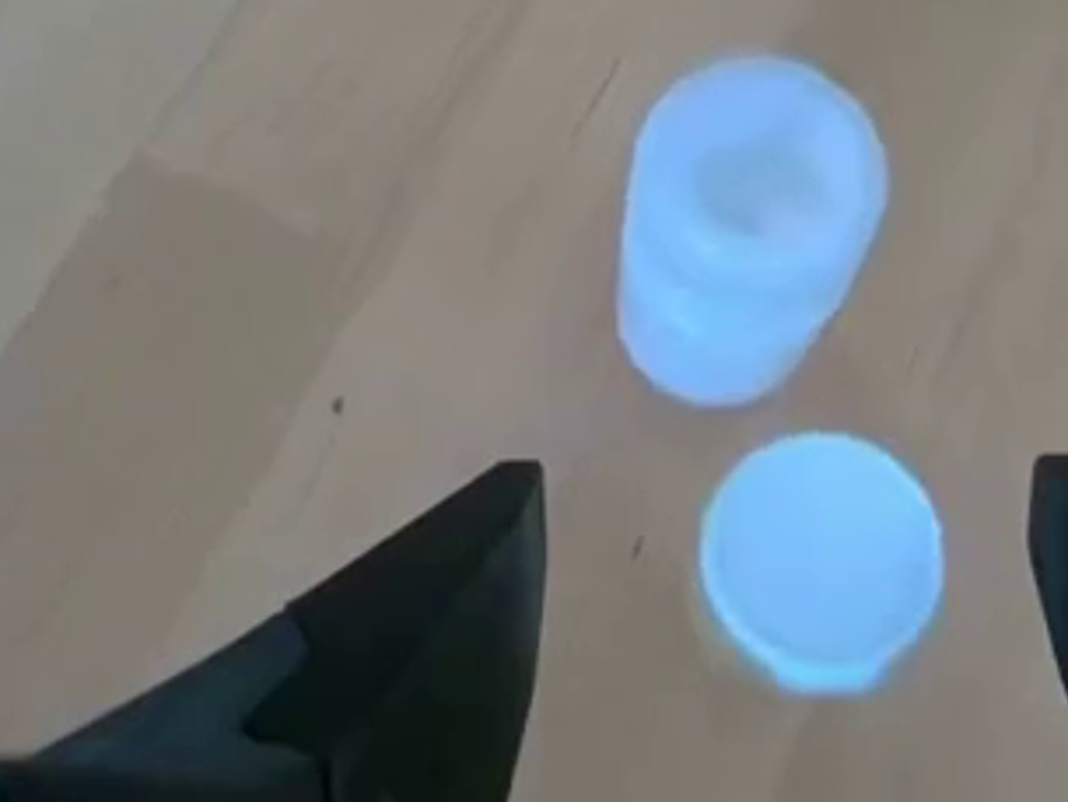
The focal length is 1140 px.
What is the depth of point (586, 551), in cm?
18.1
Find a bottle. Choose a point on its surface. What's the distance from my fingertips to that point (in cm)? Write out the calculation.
Where the fingertips would meet: at (815, 506), depth ≈ 10.9 cm
Bottle: at (821, 558), depth ≈ 12.0 cm
Ahead = object depth - fingertip depth = 12.0 - 10.9 = 1.1 cm
Right of the fingertips ≈ 0.2 cm
Down from the fingertips ≈ 0.7 cm
Total distance = sqrt(ahead^2 + right^2 + down^2) = sqrt(1.1^2 + 0.2^2 + 0.7^2) = 1.3 cm
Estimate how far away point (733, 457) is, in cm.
18.8
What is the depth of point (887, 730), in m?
0.176
